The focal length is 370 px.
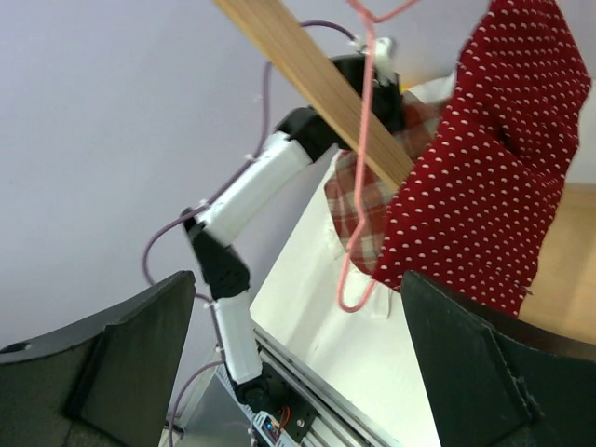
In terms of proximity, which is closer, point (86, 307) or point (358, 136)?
point (358, 136)

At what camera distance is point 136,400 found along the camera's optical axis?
9.5 centimetres

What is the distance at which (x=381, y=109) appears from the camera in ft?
1.91

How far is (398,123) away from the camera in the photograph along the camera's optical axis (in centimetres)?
60.2

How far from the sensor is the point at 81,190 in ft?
2.46

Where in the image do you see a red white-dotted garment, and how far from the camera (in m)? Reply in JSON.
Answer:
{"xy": [484, 177], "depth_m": 0.330}

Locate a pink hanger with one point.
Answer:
(361, 200)

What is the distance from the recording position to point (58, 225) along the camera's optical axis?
0.74 metres

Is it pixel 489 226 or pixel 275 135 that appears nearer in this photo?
pixel 489 226

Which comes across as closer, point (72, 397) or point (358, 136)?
point (72, 397)

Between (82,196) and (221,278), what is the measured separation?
418mm

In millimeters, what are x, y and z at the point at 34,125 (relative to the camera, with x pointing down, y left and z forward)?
(-194, 507, 684)

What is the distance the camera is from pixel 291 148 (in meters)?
0.51

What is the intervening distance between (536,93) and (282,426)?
0.70 meters

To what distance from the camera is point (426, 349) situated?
4.75 inches

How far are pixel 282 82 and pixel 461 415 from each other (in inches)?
38.17

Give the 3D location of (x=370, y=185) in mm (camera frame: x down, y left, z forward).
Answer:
(-75, -123, 658)

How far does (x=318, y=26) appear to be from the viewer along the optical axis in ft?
2.87

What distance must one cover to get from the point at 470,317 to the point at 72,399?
9.0 centimetres
